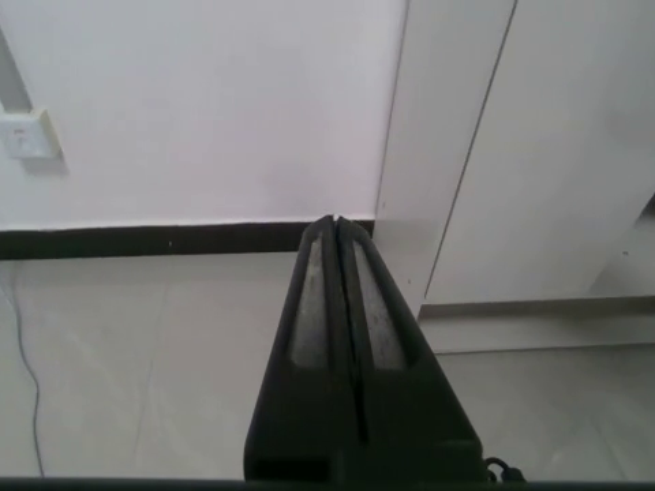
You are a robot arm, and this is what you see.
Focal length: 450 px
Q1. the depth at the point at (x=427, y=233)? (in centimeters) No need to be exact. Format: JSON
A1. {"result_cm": 65}

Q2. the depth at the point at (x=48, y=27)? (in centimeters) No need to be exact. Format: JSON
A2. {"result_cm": 63}

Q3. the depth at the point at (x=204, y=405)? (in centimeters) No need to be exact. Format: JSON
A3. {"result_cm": 71}

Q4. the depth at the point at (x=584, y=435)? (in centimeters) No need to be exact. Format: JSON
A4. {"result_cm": 74}

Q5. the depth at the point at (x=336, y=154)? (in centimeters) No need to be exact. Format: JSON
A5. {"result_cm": 83}

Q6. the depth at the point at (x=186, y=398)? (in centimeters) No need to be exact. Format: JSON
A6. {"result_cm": 71}

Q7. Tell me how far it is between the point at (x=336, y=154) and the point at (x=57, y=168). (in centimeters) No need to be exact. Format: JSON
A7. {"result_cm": 50}

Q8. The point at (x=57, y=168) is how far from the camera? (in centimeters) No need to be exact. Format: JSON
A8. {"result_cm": 76}

